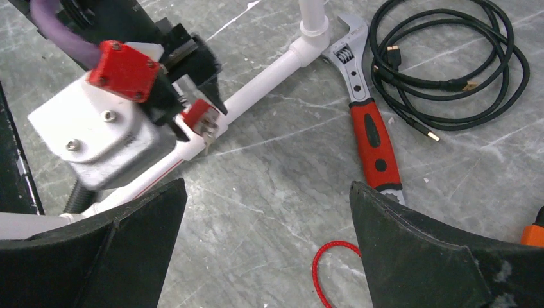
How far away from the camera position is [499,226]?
275 mm

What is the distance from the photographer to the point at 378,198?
0.115 m

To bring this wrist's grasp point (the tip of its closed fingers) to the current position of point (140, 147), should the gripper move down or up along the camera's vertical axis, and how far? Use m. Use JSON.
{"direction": "up", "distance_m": 0.021}

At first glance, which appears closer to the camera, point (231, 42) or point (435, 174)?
point (435, 174)

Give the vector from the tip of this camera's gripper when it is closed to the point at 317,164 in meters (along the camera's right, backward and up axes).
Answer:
(0.054, -0.180, 0.005)

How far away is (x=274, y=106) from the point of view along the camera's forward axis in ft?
1.179

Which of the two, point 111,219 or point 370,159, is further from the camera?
point 370,159

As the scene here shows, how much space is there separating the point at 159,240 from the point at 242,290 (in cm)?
22.6

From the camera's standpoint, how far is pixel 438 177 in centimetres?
29.8

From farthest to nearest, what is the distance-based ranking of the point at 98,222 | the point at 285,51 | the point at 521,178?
1. the point at 285,51
2. the point at 521,178
3. the point at 98,222

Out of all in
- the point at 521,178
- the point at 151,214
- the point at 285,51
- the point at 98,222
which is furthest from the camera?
the point at 285,51

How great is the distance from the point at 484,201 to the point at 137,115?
0.325 m

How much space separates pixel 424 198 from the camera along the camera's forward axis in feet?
0.969

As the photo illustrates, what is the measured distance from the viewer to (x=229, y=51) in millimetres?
397

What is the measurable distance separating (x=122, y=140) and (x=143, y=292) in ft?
0.206

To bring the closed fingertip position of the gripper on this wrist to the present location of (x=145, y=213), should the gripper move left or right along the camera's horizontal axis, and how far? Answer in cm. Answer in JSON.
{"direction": "left", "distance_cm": 4.5}

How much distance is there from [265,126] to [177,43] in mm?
190

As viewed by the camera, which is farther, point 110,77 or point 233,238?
point 233,238

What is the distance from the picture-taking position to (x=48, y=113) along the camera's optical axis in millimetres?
118

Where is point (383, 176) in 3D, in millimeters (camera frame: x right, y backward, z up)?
(113, -296, -25)

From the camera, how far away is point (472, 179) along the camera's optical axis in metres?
0.290

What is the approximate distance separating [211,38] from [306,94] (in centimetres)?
17.3

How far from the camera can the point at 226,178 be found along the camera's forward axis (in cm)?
34.8

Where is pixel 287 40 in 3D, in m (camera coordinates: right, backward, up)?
(0.015, -0.381, 0.154)

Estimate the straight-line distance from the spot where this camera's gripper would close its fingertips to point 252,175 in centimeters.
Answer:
19.5

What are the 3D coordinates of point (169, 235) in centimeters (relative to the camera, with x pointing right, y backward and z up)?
(-5.0, -12.9, -3.8)

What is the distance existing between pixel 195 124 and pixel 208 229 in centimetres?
13.3
